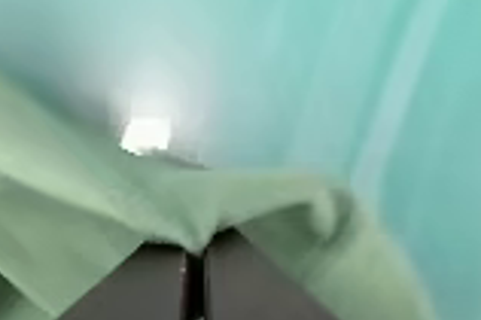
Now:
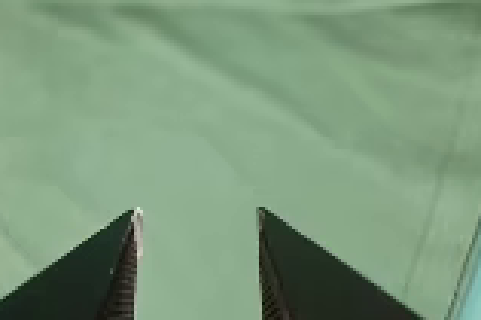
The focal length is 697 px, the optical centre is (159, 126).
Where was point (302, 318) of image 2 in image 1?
on the gripper
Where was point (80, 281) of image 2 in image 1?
on the gripper
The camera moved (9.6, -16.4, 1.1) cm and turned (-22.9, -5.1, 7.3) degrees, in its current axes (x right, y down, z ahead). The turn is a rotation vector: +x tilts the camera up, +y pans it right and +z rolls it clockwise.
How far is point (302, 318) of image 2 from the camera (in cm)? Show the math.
In image 1: it moves with the camera, so can't triangulate
Estimated depth ≈ 11.9 cm
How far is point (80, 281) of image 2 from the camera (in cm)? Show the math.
In image 1: it moves with the camera, so can't triangulate
Estimated depth ≈ 12.6 cm
